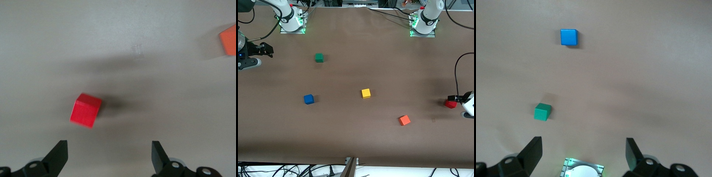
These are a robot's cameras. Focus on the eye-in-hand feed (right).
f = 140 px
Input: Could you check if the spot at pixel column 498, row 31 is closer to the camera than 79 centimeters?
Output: yes
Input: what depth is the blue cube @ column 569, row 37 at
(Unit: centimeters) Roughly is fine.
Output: 46 centimeters
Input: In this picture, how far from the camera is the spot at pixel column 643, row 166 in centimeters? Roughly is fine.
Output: 10 centimeters
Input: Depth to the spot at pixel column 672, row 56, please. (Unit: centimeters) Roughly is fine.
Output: 53 centimeters
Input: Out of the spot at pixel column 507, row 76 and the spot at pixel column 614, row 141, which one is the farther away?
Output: the spot at pixel column 614, row 141
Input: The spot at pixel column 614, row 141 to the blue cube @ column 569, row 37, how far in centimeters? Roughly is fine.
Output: 48 centimeters
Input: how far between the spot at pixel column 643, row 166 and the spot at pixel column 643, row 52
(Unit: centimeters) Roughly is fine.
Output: 49 centimeters
